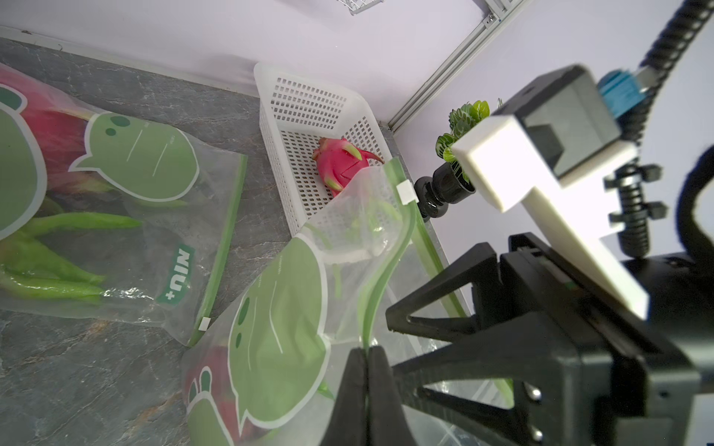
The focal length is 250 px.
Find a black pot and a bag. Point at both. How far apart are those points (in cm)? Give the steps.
Black pot: at (444, 189), depth ≈ 56.2 cm
Bag: at (120, 197), depth ≈ 25.6 cm
Gap in the image plane ≈ 43.7 cm
Depth gap = 56.2 - 25.6 = 30.6 cm
Straight-line distance = sqrt(gap in the image plane^2 + depth gap^2) = sqrt(43.7^2 + 30.6^2) = 53.3 cm
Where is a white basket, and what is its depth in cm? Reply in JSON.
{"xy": [308, 109], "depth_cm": 53.7}
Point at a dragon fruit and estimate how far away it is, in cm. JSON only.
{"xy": [340, 160], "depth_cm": 46.9}
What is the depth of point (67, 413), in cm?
23.1
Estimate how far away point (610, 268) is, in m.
0.091
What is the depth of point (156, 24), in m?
0.399
